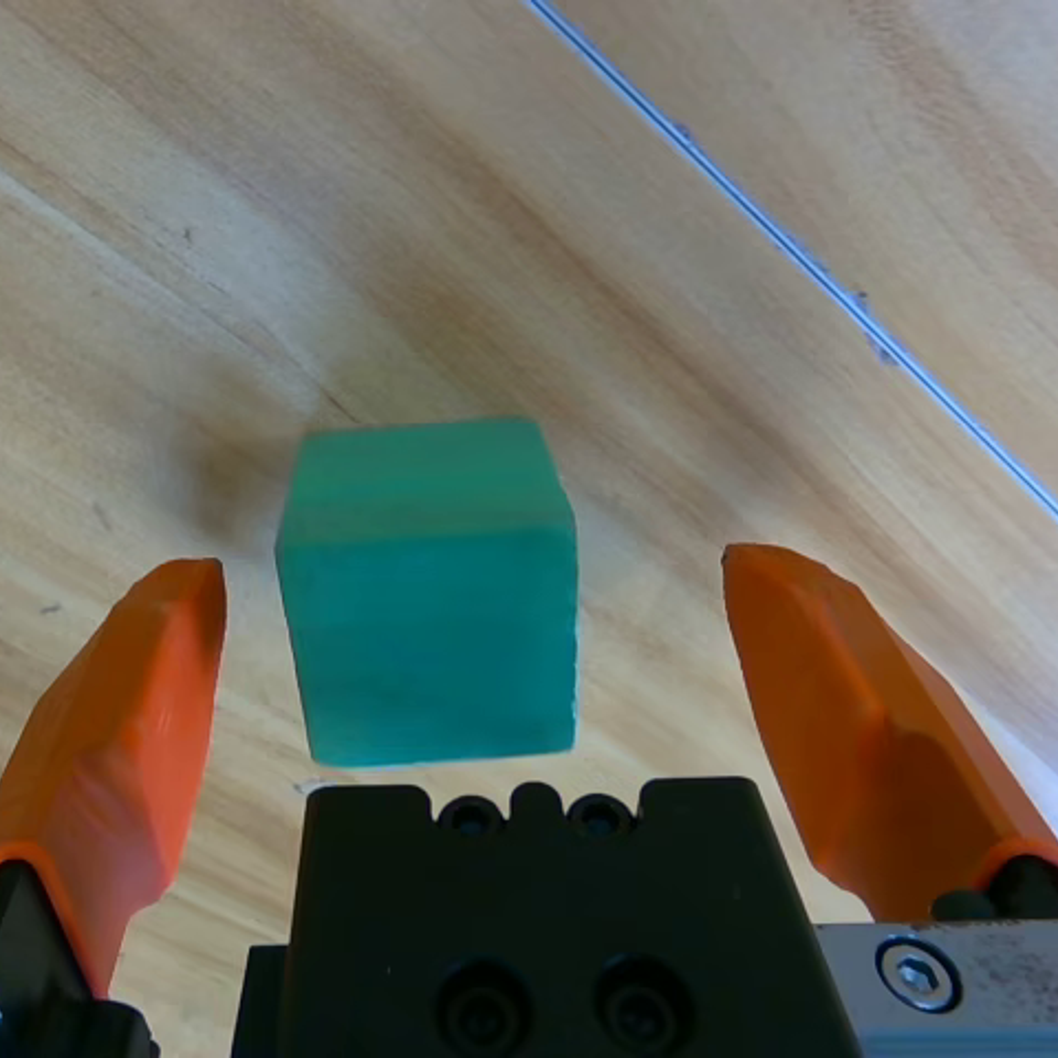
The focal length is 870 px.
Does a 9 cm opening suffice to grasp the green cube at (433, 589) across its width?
yes

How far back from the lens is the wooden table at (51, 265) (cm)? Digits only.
13.5

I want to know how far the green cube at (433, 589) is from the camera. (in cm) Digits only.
11.7

